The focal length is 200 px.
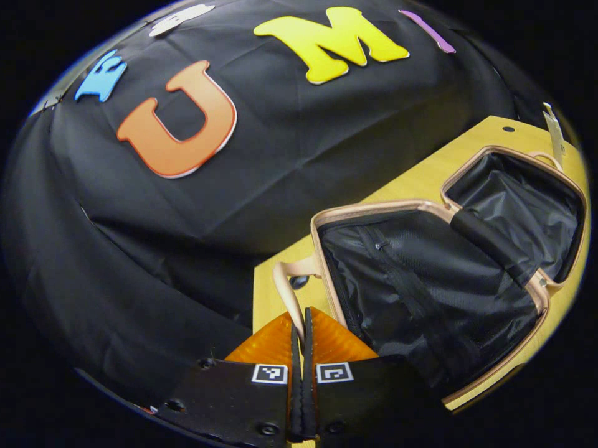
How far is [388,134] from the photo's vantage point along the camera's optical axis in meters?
0.400

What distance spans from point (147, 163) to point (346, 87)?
509mm

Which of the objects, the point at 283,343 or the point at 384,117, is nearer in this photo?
the point at 283,343

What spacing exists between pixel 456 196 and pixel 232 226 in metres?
0.493

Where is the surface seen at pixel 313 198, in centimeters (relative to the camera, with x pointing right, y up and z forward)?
(3.3, 7.0, 46.6)

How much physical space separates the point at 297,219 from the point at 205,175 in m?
0.252

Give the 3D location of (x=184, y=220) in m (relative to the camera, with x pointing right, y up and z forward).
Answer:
(-0.288, 0.010, 0.435)

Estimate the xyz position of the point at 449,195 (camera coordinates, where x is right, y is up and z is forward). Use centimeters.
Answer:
(26.5, 5.9, 27.1)

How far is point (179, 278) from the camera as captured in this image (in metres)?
0.470

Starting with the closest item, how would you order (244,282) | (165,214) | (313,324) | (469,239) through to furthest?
(313,324), (469,239), (165,214), (244,282)

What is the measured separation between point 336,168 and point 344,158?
33mm

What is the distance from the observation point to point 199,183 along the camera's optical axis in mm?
406

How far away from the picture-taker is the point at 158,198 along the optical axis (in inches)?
15.54

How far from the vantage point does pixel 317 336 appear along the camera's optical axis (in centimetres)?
9.6

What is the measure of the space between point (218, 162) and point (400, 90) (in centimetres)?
48.7

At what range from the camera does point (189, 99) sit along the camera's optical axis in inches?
12.06

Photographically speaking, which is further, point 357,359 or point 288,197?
point 288,197

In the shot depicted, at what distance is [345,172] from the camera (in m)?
0.442

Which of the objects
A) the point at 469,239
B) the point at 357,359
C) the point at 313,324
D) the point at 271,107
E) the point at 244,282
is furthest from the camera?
the point at 244,282

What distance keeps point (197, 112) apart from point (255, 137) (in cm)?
15.7

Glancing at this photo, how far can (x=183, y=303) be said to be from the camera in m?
0.430

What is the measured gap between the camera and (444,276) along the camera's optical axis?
0.183 meters

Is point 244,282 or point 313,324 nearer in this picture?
point 313,324
